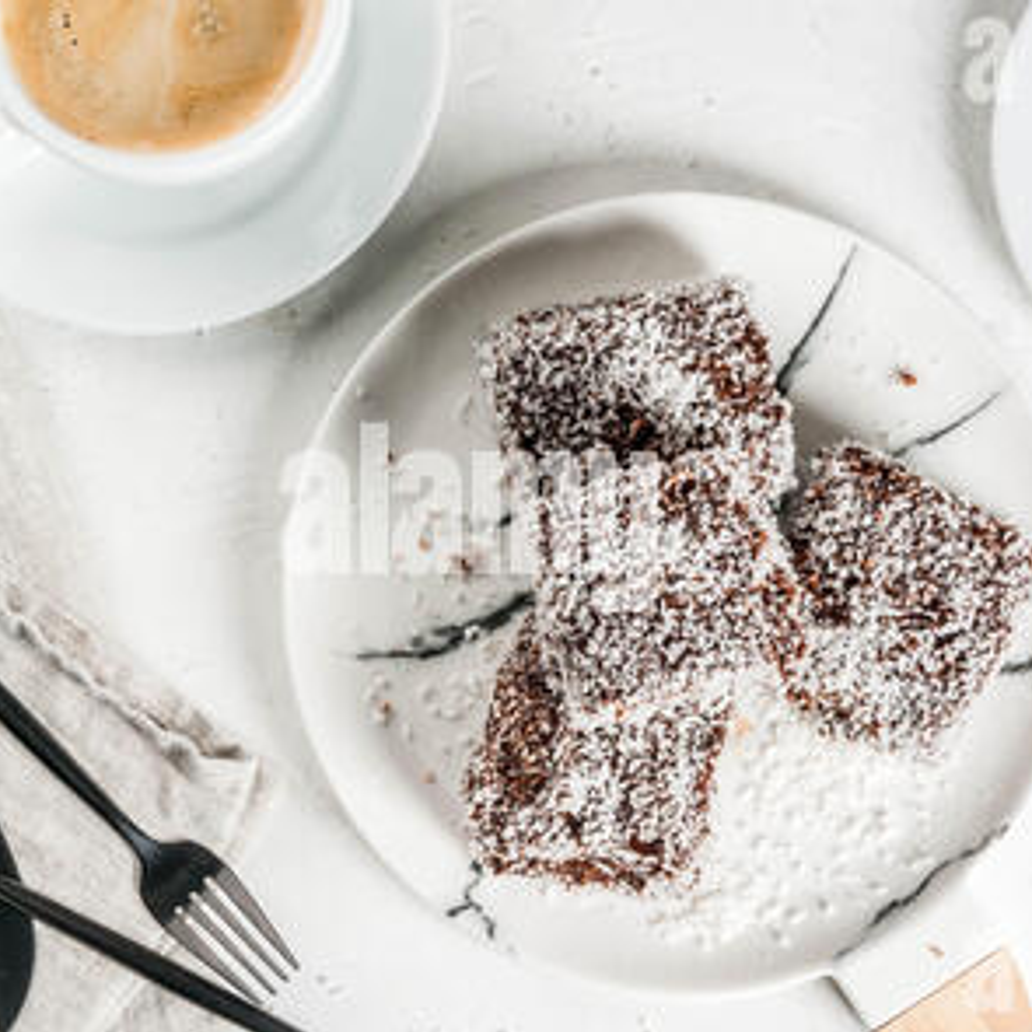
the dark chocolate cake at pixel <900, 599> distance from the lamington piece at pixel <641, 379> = 83 millimeters
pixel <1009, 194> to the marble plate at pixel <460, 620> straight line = 174 millimeters
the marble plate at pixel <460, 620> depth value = 557 millimeters
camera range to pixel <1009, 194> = 546 millimeters
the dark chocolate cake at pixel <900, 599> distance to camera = 532 millimeters
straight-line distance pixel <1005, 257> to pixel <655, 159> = 93 millimeters
